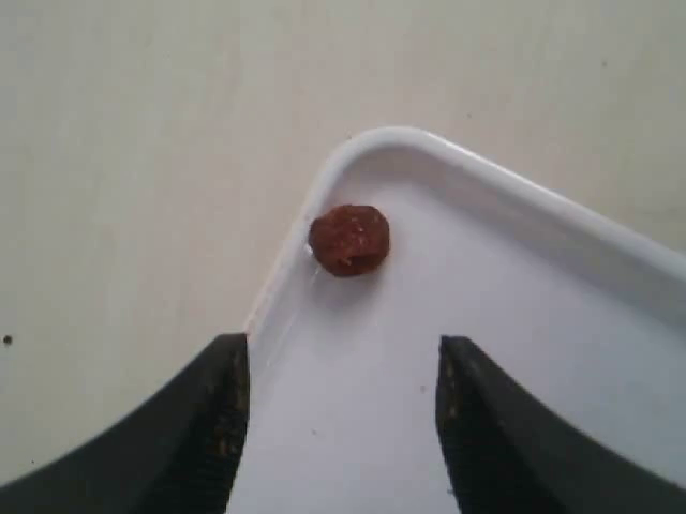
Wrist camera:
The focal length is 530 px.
### Depth of the point at x=100, y=145 minus depth of the white tray near x=504, y=177 in centimeters?
Roughly 5.9 cm.

### Depth of the point at x=285, y=91 minus depth of the point at x=596, y=57 in centimeters?
Roughly 3.6 cm.

### Let me know the depth of the point at x=682, y=269. (in centimeters)
Roughly 15.8 cm.

### Guess how far the point at x=459, y=100 is from the lens. (in centimeters)
Roughly 18.0 cm.

### Estimate depth: the point at x=505, y=126. (in centimeters)
Roughly 17.5 cm.

### please estimate depth for the point at x=306, y=303
(in centimeters)
Roughly 19.8 cm.

### what's the real distance the white tray near x=504, y=177 to the point at x=459, y=100
(in centimeters)
Roughly 3.1 cm.

